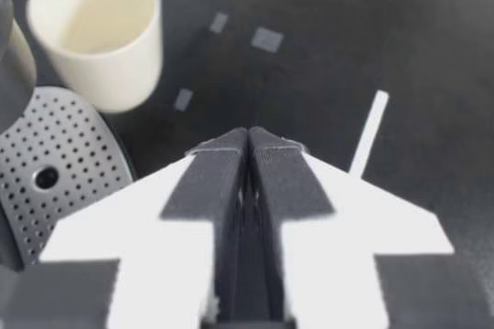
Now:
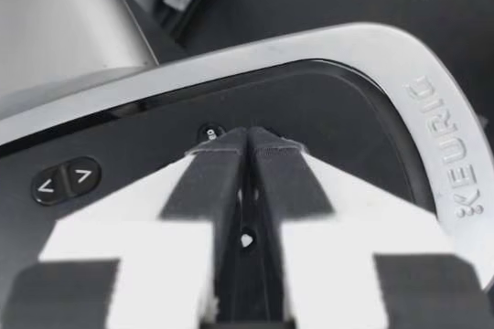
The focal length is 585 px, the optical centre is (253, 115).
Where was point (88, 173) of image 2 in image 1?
out of view
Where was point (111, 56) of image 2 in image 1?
out of view
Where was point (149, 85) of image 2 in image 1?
out of view
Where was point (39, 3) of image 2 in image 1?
out of view
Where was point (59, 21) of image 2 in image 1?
out of view
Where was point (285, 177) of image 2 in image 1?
on the gripper
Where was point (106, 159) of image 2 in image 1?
out of view
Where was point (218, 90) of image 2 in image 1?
out of view
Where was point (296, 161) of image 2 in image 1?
on the gripper
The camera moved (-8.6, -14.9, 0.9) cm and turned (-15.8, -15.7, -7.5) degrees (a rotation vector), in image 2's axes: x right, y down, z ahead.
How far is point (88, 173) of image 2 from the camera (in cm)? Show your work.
Match in image 1: out of view, so can't triangulate
Depth by eye ≈ 17.5 cm
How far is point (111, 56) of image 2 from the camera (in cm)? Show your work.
Match in image 1: out of view, so can't triangulate
Depth by eye ≈ 20.9 cm
